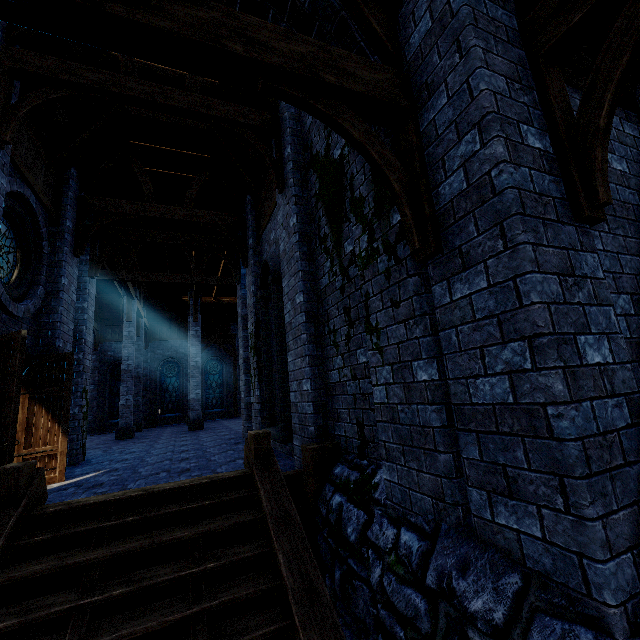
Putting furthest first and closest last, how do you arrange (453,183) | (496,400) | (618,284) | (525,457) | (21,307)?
(21,307), (618,284), (453,183), (496,400), (525,457)

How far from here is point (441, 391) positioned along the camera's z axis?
2.56 meters

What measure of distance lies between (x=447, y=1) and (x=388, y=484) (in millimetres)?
4110

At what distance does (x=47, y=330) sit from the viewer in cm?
718

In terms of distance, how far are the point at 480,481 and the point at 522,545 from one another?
38 centimetres

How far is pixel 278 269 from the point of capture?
746 cm

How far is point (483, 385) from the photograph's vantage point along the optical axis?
2.14 meters

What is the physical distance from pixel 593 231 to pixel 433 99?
1811 mm

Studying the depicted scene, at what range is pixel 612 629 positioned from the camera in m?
1.50

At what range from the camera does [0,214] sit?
4.91m

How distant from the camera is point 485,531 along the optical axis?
6.99ft

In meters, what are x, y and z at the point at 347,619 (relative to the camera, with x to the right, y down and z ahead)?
(0.28, 3.04, 3.24)

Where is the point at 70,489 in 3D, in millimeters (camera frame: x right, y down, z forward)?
(-4532, 3079, 5812)

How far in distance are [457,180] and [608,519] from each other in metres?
2.21

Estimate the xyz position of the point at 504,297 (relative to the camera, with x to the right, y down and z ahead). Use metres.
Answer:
(1.16, -0.14, 2.00)

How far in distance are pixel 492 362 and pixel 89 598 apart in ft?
13.6

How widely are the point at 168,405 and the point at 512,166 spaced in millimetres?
24899

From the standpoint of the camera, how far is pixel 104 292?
68.9 feet

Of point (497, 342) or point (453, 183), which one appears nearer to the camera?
point (497, 342)

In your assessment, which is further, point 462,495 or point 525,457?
point 462,495

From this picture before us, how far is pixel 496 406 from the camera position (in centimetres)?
206

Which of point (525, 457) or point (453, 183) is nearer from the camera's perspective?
point (525, 457)

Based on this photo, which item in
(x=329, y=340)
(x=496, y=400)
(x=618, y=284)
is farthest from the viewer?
(x=329, y=340)
